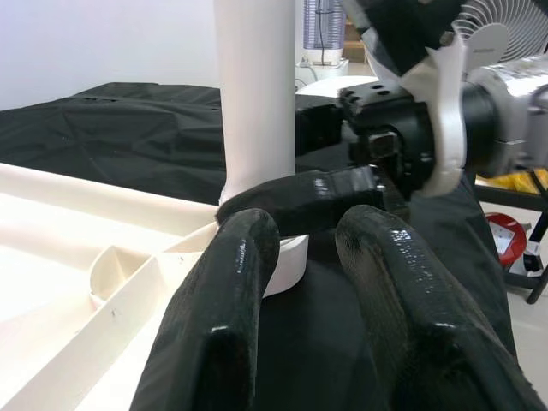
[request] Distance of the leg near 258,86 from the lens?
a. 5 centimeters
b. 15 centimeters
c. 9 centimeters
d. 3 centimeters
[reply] b.
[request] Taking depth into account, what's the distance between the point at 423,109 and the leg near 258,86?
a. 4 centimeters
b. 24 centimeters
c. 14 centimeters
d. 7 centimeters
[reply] d.
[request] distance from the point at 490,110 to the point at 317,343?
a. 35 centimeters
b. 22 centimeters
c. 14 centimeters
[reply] c.
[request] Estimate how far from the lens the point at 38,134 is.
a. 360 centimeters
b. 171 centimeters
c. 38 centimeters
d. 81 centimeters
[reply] c.
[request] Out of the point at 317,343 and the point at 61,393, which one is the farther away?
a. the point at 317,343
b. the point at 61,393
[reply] a.
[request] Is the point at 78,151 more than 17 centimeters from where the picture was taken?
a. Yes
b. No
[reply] a.
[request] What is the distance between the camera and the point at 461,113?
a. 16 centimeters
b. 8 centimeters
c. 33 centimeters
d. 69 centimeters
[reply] a.
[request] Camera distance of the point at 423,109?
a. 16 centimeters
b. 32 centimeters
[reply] a.
